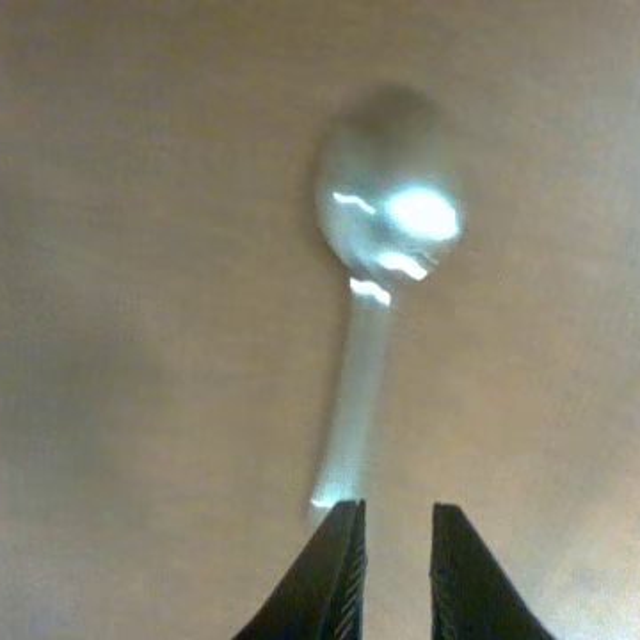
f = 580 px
Give the two-axis move, ignoring depth, that centers the gripper on the shiny metal spoon seen at x=388, y=205.
left: 0.3 cm and up: 2.0 cm
how much further forward from the fingertips to the shiny metal spoon seen at x=388, y=205
14.0 cm
